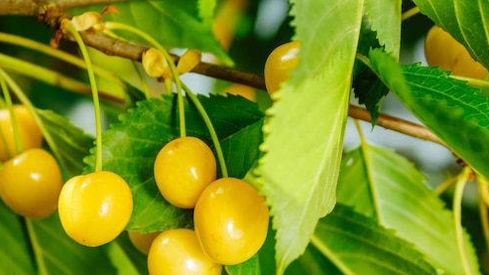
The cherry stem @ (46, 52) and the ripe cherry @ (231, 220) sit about 10 cm from each other.
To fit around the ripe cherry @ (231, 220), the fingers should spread 2 cm.
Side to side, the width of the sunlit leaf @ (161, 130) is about 4 cm.
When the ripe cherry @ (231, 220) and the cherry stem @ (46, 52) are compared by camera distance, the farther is the cherry stem.
